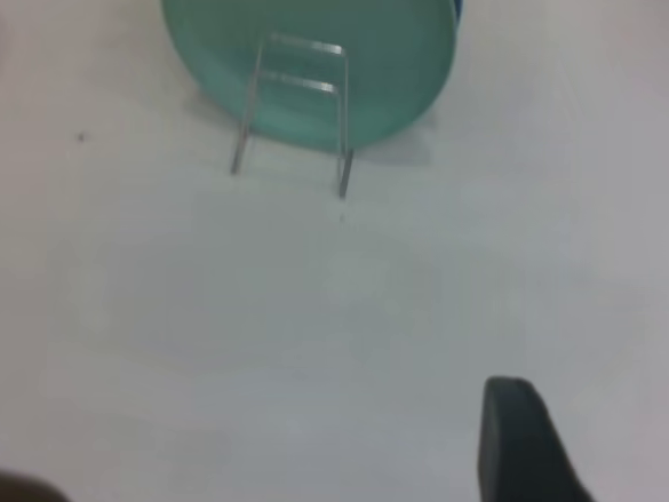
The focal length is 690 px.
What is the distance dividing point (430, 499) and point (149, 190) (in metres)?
0.293

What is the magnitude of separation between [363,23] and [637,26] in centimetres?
34.1

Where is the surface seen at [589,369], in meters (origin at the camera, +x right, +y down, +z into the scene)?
(0.175, 0.082, 0.481)

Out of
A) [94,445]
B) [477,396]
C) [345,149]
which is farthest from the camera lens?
[345,149]

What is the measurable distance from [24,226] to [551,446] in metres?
0.464

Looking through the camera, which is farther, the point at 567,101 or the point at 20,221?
the point at 567,101

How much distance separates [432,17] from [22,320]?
33.5cm

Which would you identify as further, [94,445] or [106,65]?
[106,65]

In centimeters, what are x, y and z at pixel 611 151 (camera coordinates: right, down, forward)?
(23.3, -8.4, 59.1)

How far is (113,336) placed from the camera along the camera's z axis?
455 millimetres

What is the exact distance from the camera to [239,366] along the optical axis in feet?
1.489

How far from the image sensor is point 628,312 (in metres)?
0.509

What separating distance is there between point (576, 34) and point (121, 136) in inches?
16.87

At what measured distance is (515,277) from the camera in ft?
1.688

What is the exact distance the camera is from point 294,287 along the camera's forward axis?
1.604ft

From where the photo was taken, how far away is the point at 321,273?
497mm

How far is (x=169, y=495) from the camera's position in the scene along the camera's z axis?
40.7 cm

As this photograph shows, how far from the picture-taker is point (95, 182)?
51.7 cm

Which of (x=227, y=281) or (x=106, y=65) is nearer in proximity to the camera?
(x=227, y=281)

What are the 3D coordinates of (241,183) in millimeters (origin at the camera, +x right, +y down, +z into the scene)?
(-71, -52, 531)

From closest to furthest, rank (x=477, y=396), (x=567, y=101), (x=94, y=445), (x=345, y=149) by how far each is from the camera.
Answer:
1. (x=94, y=445)
2. (x=477, y=396)
3. (x=345, y=149)
4. (x=567, y=101)

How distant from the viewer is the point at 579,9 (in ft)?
2.246

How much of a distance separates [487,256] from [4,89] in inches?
15.66
